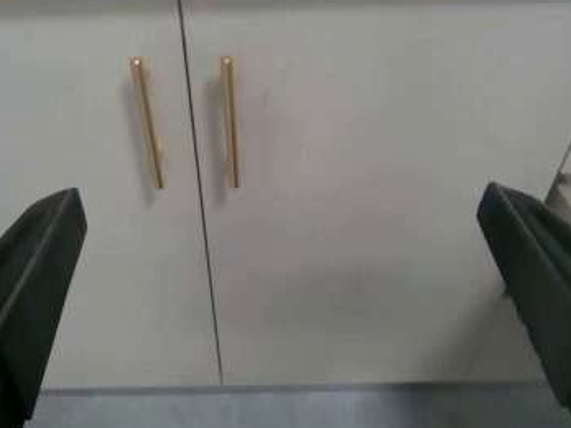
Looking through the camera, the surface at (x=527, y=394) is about 99.3 centimeters away.
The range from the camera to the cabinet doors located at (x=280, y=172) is 57.0 centimeters.
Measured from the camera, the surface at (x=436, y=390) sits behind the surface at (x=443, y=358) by 15.5 centimeters.
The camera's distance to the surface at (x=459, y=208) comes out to 62.4 centimeters.
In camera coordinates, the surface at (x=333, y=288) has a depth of 70.5 centimeters.
